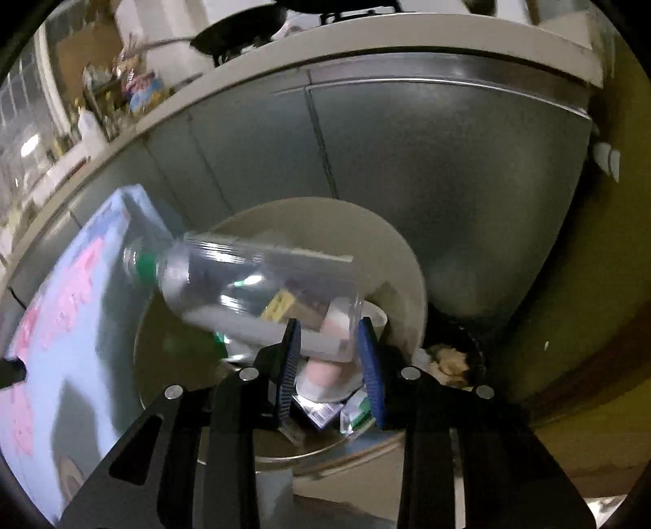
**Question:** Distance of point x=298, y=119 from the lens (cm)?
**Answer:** 32.6

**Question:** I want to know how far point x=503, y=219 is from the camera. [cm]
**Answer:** 26.3

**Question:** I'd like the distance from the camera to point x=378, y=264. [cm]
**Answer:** 17.6

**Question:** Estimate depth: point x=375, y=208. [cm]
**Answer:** 38.3

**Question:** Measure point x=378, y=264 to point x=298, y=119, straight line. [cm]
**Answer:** 27.6

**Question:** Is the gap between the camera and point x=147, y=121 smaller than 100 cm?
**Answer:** Yep.

